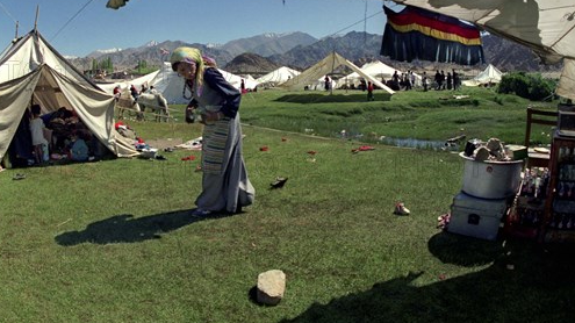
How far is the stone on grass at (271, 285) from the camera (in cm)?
384.5
